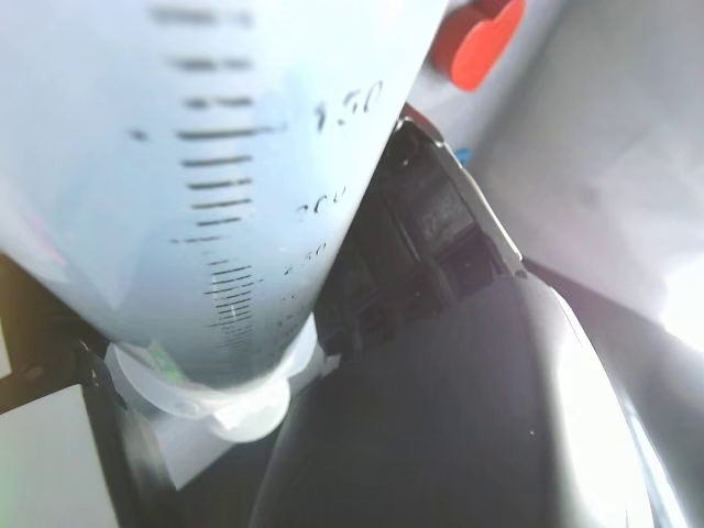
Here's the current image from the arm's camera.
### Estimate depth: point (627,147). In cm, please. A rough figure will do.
~36 centimeters

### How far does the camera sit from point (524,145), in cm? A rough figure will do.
~42 centimeters

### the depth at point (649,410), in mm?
~509 millimeters

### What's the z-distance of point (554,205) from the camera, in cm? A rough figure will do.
~45 centimeters

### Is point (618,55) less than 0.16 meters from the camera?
No

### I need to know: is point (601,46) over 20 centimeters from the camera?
Yes

